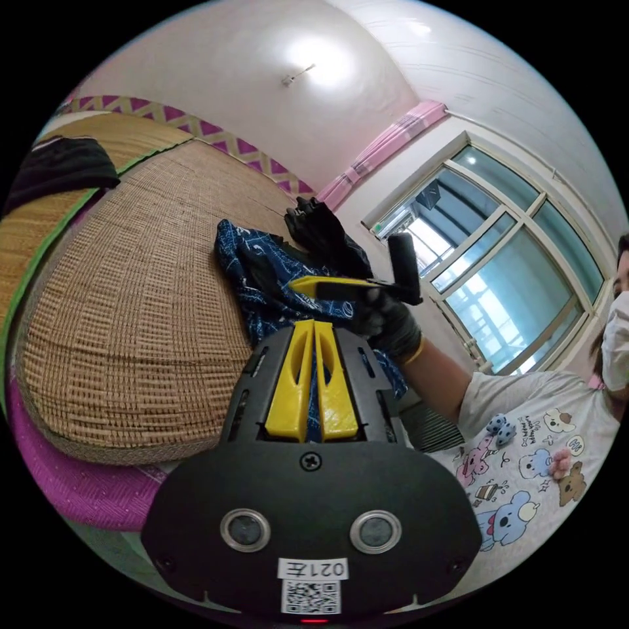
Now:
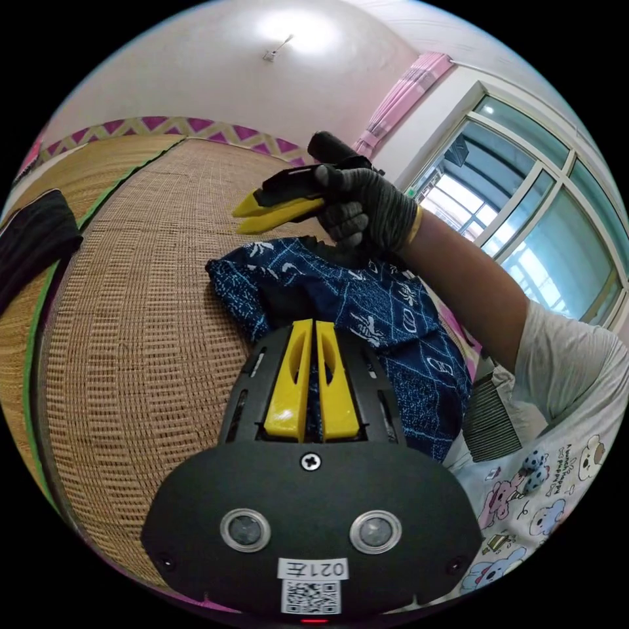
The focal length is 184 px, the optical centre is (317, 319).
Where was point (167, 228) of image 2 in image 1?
[179, 200]
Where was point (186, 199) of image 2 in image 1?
[193, 187]
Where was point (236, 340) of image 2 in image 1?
[213, 271]
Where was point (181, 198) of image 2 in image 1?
[189, 185]
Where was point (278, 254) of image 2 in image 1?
[252, 238]
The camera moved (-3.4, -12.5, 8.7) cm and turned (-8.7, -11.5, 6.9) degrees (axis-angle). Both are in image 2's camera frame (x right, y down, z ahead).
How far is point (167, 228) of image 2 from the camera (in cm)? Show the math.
In image 1: (179, 200)
Lens distortion: too large to triangulate
Estimated depth ≈ 22.5 cm
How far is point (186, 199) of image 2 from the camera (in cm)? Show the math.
In image 1: (193, 187)
Lens distortion: too large to triangulate
Estimated depth ≈ 29.5 cm
